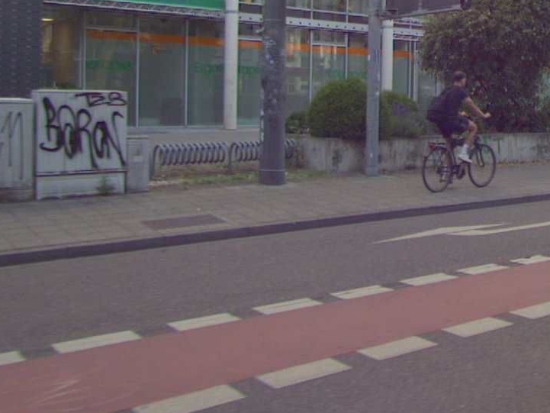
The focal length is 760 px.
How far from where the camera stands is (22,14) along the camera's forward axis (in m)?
18.1

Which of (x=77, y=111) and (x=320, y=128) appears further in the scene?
(x=320, y=128)

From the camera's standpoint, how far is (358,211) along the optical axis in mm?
10139

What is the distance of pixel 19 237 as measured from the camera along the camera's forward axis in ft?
28.1

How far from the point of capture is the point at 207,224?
9.28 metres

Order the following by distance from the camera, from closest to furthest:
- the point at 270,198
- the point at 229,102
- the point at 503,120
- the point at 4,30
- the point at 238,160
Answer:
the point at 270,198 → the point at 238,160 → the point at 503,120 → the point at 4,30 → the point at 229,102

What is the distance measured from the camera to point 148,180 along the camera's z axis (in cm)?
1237

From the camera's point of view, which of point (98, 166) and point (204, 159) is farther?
point (204, 159)

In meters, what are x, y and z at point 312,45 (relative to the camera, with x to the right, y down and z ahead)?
(1.15, -4.87, 23.82)

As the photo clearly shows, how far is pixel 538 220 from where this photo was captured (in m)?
9.51

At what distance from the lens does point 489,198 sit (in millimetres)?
11312

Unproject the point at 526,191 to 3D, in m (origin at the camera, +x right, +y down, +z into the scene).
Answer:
(4.03, -0.19, 11.80)

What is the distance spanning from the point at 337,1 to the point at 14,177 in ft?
55.4

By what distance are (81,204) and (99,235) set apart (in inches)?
69.2

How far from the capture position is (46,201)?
10.4 meters

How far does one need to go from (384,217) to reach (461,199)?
62.5 inches

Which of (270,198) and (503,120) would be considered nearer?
(270,198)

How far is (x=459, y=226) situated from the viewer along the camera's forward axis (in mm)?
9292

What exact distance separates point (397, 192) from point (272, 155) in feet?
6.78

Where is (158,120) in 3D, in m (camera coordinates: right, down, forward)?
(-3.13, -2.33, 21.82)

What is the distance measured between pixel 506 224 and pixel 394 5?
534 centimetres

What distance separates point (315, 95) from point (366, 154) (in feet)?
4.73

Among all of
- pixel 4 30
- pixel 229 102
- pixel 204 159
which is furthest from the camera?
pixel 229 102
